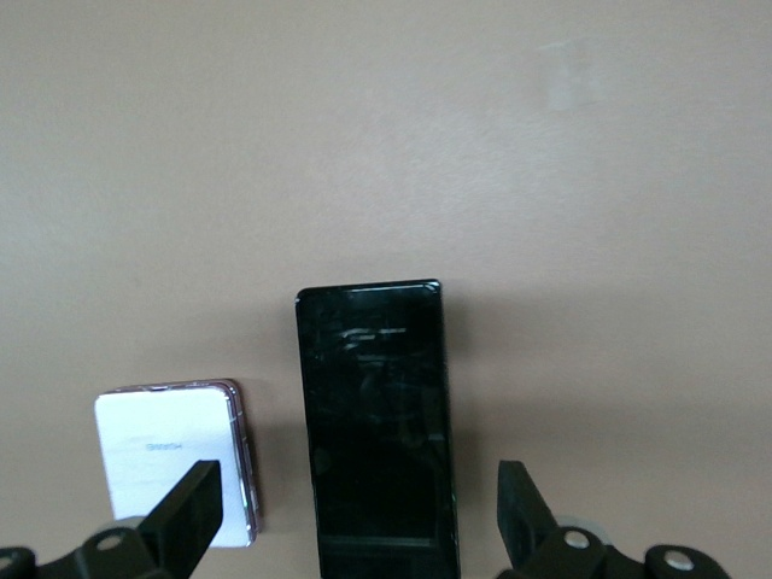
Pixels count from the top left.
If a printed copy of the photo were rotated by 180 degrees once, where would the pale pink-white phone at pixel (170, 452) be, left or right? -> right
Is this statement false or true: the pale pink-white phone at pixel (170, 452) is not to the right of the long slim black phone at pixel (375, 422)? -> true
